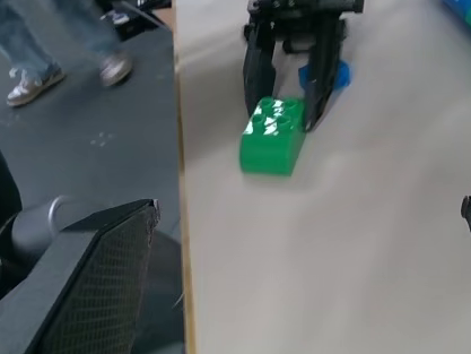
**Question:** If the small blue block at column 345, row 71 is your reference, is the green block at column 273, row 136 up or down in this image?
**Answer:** down

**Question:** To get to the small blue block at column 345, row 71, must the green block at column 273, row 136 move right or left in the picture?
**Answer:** right

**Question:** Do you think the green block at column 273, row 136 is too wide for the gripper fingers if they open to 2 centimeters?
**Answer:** yes

